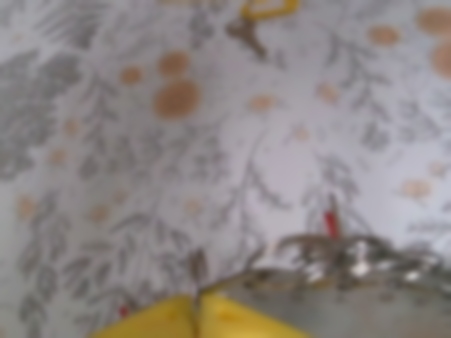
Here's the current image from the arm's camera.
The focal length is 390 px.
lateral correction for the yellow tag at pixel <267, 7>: Right
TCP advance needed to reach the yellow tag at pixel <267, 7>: 12 inches
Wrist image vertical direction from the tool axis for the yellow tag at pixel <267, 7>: Up
